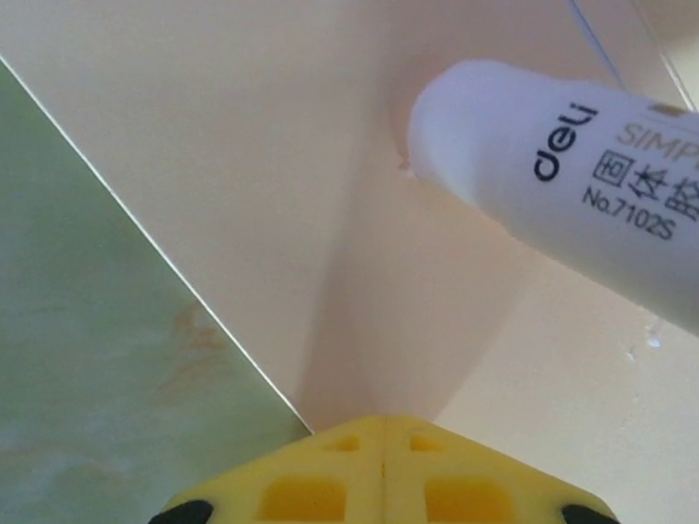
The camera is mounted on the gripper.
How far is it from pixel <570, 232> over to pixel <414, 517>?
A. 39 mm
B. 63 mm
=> A.
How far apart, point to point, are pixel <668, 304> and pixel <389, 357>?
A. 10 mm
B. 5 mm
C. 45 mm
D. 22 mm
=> C.
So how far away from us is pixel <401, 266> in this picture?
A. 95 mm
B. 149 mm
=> A.
